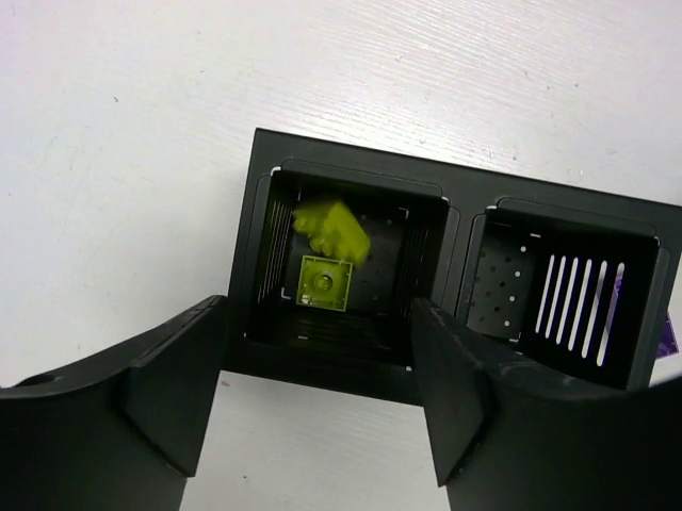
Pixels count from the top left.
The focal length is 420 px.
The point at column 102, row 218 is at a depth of 0.312 meters.
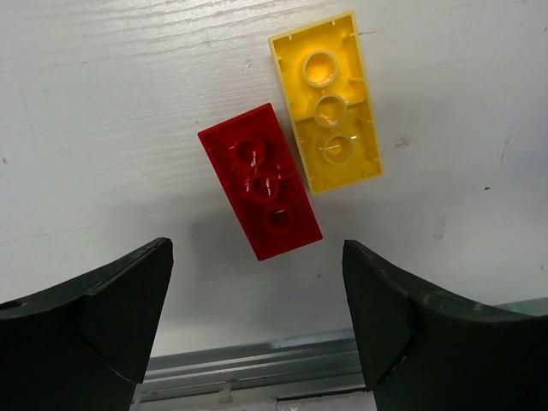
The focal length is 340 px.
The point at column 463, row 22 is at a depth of 0.138 meters.
